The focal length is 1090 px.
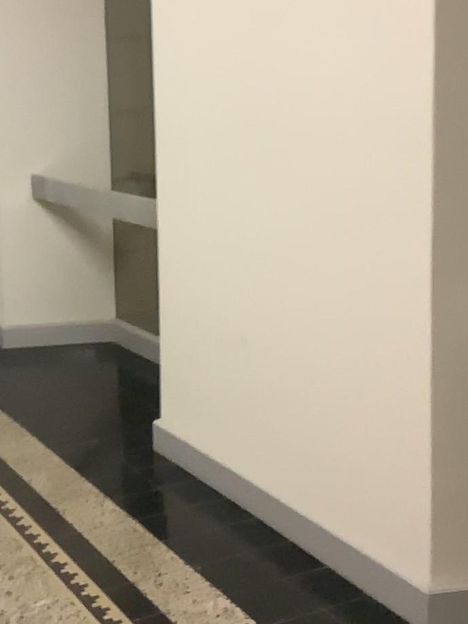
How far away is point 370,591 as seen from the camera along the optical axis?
10.5 feet

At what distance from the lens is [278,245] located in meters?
3.46

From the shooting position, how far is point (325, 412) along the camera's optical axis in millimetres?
3369

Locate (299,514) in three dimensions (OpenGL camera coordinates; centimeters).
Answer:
(20, -63, -352)

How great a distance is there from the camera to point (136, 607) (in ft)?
10.3

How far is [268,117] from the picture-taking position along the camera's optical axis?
11.2 feet

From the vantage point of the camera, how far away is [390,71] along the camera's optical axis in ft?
9.46

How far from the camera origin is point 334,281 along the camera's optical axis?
10.6 ft

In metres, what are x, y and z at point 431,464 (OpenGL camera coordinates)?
(0.52, -0.40, -2.97)

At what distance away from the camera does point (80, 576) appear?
332 cm

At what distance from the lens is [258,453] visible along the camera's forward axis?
3.72m
